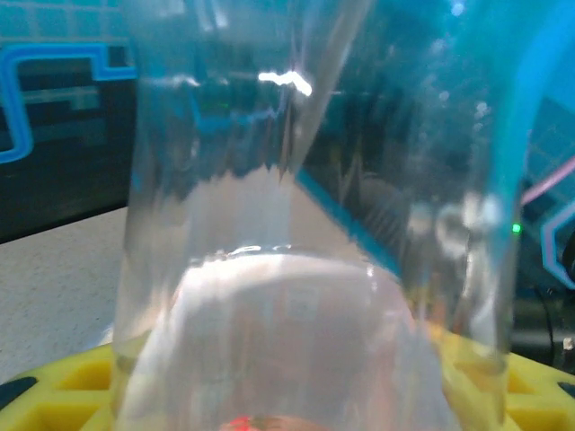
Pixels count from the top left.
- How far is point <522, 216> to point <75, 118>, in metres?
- approximately 0.699 m
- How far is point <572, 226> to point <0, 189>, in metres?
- approximately 0.821 m
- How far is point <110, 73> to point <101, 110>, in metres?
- approximately 0.057 m
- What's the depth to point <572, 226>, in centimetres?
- approximately 51.8 cm
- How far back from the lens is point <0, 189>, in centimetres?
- approximately 47.1 cm
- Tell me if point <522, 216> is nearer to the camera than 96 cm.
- yes
